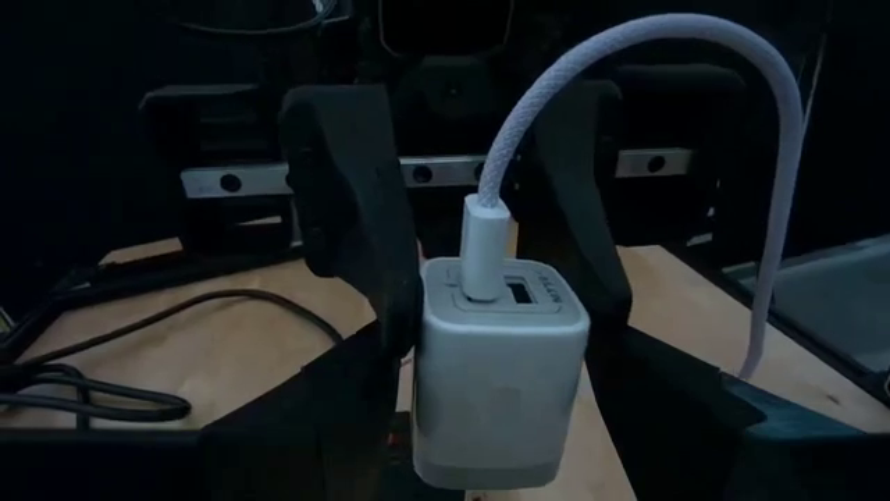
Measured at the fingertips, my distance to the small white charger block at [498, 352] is 27 mm.
